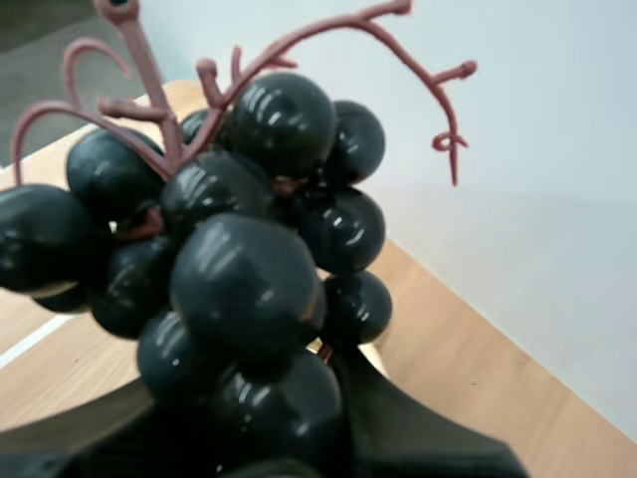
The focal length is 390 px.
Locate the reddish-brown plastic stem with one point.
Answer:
(150,90)

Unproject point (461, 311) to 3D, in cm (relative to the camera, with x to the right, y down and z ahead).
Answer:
(14.2, 6.9, 39.0)

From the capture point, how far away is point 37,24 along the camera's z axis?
4.525ft

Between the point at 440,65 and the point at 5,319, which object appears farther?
the point at 5,319

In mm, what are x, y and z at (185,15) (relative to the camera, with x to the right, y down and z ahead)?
(-166, -279, 469)

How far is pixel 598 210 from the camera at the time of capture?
227 mm

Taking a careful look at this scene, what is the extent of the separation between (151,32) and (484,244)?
571 millimetres

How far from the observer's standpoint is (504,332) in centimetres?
37.7

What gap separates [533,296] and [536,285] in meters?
0.01

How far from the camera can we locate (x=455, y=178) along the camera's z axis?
0.961 ft

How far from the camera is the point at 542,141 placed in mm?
227

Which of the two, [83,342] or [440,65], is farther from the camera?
[83,342]

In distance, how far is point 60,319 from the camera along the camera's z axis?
0.38m

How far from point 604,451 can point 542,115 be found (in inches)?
11.77

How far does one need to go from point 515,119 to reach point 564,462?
11.46 inches

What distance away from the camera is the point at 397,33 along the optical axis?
0.844 ft

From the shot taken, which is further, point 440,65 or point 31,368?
point 31,368

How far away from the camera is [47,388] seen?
346 millimetres
